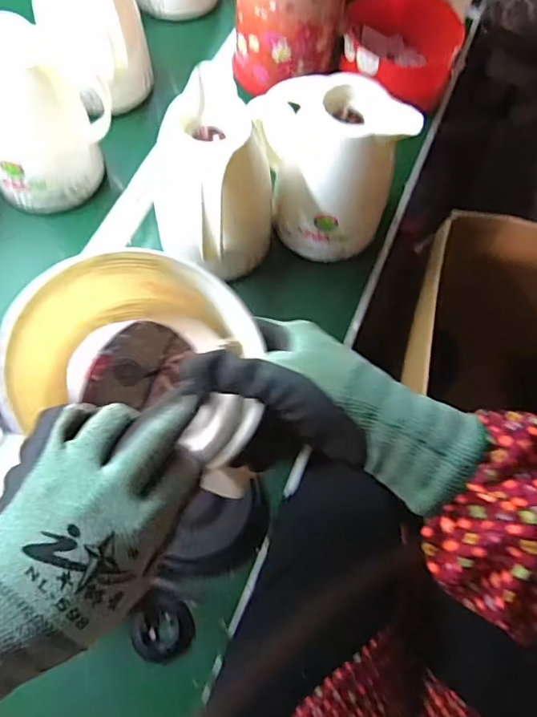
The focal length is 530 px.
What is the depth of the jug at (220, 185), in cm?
61.6
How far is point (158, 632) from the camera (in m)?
0.52
